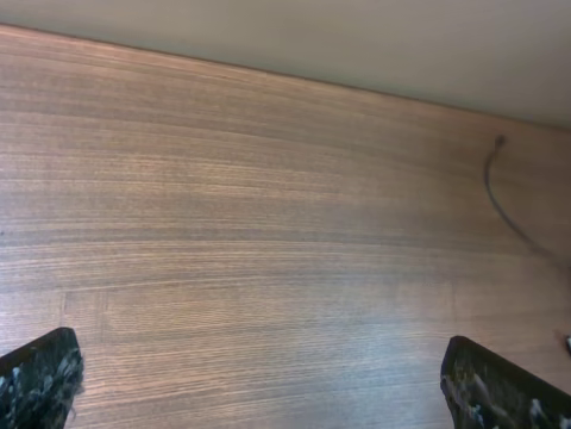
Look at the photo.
The estimated depth of pixel (48, 148) from the camera is 0.38m.
In camera coordinates, pixel (100, 316) has a depth of 0.36m.
Comparing pixel (432, 296) and pixel (409, 111), the smaller distance from the camera belongs to pixel (432, 296).
In this image, the depth of pixel (101, 131) is roughly 0.41m.
The camera sees pixel (49, 283) at a depth of 0.35m.
The scene depth at pixel (5, 197) is 0.35m.
As the crow flies, pixel (100, 316) to pixel (48, 148) is 0.18m.
